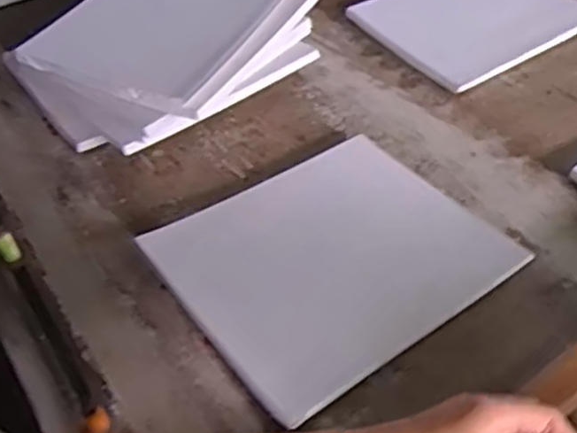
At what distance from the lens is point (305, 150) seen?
2.466 ft

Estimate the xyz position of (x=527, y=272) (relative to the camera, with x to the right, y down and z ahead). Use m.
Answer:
(0.216, 0.049, 0.638)

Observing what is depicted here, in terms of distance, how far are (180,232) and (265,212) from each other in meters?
0.082

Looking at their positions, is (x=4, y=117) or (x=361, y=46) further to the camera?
(x=361, y=46)

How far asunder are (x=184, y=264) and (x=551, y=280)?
0.328 metres

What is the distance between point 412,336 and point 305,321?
90 mm

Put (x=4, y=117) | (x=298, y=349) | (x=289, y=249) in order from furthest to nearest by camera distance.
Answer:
1. (x=4, y=117)
2. (x=289, y=249)
3. (x=298, y=349)

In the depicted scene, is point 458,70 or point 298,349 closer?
point 298,349

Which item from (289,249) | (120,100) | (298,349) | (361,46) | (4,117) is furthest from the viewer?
(361,46)

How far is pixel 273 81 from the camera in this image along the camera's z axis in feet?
2.720

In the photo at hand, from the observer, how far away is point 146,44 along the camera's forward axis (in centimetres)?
85.1

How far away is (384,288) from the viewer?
621 mm

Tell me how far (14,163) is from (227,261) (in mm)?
298

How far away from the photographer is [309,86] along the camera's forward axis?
83.3 cm

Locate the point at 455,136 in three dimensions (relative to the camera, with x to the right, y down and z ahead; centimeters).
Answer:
(18.5, -8.9, 77.3)

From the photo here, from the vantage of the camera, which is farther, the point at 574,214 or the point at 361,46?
the point at 361,46

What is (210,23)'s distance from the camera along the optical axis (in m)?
0.866

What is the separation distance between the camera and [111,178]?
74.4 cm

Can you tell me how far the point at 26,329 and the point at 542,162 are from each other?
20.87 inches

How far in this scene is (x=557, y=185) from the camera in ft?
2.360

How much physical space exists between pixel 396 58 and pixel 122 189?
0.388m

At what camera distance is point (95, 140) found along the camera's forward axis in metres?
0.761

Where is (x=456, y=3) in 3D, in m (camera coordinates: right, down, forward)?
(0.233, -0.296, 0.954)
